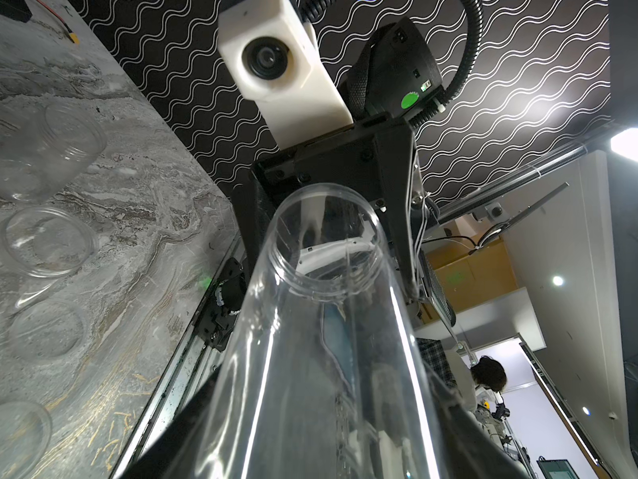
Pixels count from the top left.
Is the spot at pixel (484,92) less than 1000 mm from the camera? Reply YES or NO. YES.
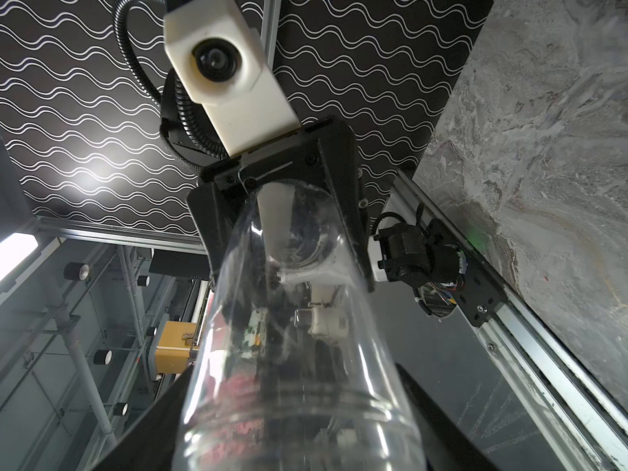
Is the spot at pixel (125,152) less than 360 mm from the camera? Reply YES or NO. NO.
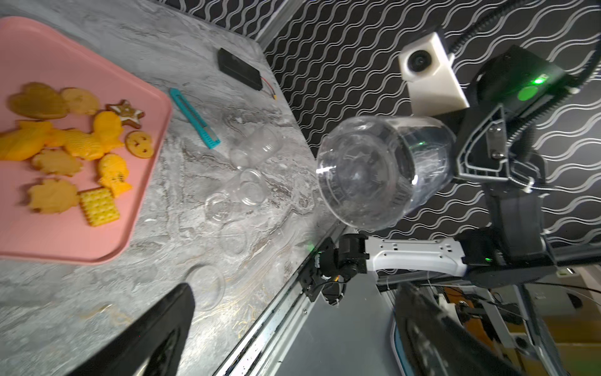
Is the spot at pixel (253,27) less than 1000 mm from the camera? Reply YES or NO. YES.
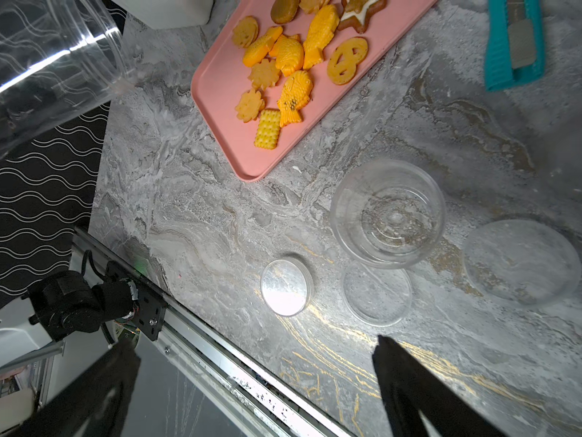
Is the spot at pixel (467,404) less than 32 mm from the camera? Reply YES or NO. NO.
